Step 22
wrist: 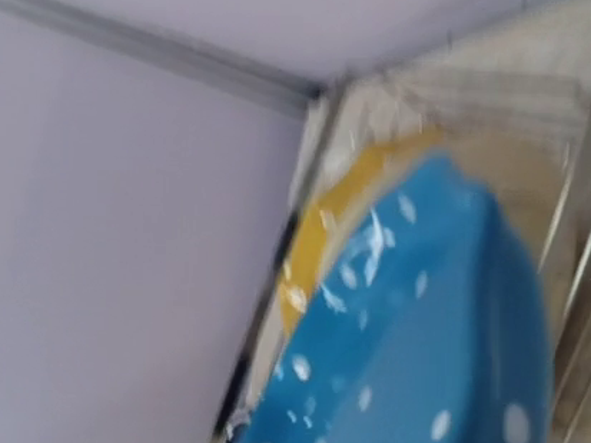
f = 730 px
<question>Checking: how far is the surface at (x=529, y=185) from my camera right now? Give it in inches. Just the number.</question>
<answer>14.8</answer>
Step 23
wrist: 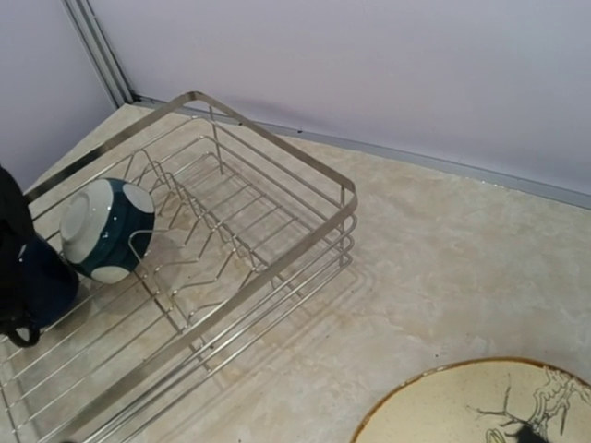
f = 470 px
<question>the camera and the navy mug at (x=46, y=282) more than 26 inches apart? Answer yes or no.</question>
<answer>No.</answer>
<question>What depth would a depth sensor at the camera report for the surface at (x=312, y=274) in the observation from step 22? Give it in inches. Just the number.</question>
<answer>15.6</answer>
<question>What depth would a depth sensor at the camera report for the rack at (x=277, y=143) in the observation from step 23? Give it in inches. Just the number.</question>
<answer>19.0</answer>
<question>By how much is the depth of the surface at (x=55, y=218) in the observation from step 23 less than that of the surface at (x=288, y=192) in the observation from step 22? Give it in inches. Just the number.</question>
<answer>12.5</answer>
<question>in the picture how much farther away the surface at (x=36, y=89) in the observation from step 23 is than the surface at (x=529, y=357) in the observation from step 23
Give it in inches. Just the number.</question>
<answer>14.6</answer>
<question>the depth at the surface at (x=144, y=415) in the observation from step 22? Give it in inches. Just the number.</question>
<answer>33.4</answer>
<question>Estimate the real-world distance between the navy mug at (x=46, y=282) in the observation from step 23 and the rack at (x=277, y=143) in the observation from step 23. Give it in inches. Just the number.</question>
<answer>10.7</answer>
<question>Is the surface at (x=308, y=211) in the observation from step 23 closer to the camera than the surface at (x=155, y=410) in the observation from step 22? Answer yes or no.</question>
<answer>Yes.</answer>
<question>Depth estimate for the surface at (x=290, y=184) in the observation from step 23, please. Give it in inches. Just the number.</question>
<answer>23.0</answer>
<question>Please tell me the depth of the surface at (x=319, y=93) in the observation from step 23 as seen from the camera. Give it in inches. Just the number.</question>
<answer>24.1</answer>
